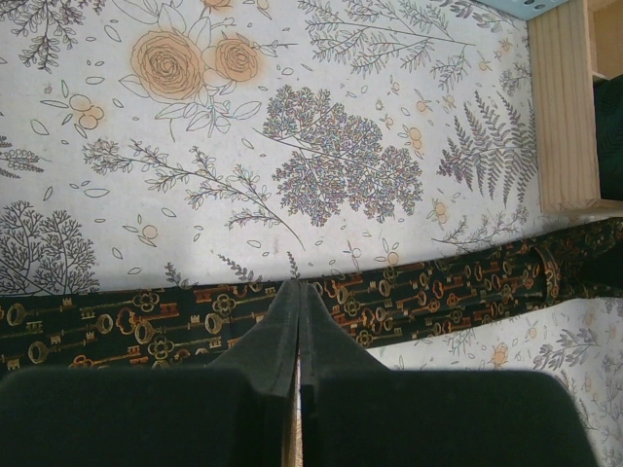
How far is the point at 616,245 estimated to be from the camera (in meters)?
0.359

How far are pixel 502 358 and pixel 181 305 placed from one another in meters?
0.269

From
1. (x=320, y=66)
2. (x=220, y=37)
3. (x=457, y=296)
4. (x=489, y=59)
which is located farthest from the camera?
(x=489, y=59)

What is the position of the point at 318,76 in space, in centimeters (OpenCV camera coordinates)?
(0.5, -10.4, 27.7)

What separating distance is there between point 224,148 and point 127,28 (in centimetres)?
7.9

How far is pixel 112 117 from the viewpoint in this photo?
214 millimetres

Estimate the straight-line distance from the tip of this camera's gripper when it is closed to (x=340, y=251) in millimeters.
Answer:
128

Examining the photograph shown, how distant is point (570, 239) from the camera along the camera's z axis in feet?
1.252

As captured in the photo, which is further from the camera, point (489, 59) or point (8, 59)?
point (489, 59)

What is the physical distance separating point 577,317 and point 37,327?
1.446 ft

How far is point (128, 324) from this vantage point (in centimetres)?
20.4

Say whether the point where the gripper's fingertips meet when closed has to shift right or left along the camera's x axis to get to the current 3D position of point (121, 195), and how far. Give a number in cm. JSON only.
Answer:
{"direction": "left", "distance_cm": 9.4}

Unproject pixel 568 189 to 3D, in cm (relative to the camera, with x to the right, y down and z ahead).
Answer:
(22.2, -3.8, 36.3)

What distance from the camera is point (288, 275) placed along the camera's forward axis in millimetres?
256

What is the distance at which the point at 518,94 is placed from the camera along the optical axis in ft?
1.253

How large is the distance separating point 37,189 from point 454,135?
288 millimetres

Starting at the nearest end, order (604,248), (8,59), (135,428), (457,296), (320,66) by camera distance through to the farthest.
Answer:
(135,428)
(8,59)
(320,66)
(457,296)
(604,248)

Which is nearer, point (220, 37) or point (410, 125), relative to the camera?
point (220, 37)

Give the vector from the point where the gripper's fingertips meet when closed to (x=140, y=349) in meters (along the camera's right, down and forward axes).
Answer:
(-0.081, 0.037, 0.056)

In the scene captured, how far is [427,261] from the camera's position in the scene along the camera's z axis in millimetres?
312

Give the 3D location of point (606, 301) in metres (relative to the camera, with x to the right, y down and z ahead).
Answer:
(0.306, 0.070, 0.431)

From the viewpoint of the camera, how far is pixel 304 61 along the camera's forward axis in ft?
0.895

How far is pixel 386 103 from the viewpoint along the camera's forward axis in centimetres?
30.5

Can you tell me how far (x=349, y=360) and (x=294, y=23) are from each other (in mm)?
250

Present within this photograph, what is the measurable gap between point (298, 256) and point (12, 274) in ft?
0.483

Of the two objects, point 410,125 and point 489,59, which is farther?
point 489,59

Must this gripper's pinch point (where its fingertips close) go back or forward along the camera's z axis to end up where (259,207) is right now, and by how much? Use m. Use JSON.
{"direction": "forward", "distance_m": 0.100}
